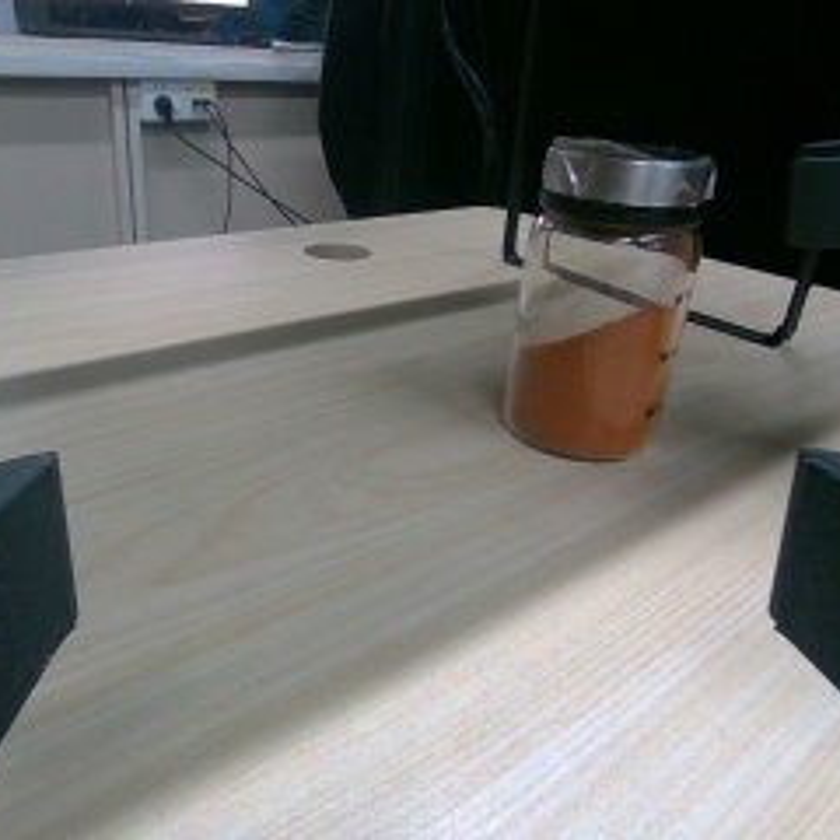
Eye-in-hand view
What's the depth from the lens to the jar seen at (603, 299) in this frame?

0.253 metres from the camera.

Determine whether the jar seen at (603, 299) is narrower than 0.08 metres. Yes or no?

Yes.

